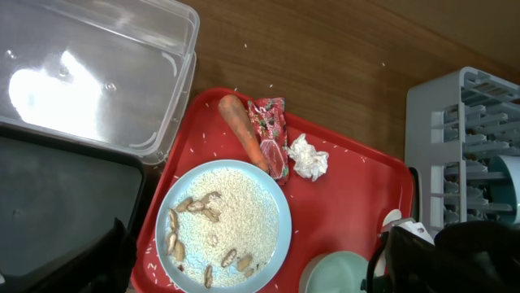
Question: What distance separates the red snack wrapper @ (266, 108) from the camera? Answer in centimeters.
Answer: The camera is 39.9 cm from the red snack wrapper @ (266, 108).

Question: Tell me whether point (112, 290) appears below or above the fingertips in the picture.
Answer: Point (112, 290) appears below the fingertips in the picture.

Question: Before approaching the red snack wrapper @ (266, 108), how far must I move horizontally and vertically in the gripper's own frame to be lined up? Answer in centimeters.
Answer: The alignment correction needed for the red snack wrapper @ (266, 108) in gripper coordinates is 0.8 cm right and 5.1 cm down.

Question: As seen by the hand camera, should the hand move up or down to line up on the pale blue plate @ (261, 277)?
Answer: It has to go down to point at the pale blue plate @ (261, 277).

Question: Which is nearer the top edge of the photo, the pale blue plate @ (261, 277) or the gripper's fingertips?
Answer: The gripper's fingertips are closer to the top edge than the pale blue plate @ (261, 277).

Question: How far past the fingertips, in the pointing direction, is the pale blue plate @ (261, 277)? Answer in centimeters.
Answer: About 17.8 cm, forward only.

